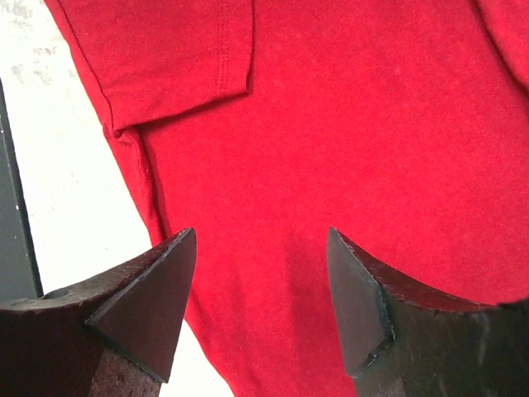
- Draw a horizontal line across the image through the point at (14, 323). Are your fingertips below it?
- No
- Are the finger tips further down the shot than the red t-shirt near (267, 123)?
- Yes
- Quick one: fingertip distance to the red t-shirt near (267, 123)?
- About 10.3 cm
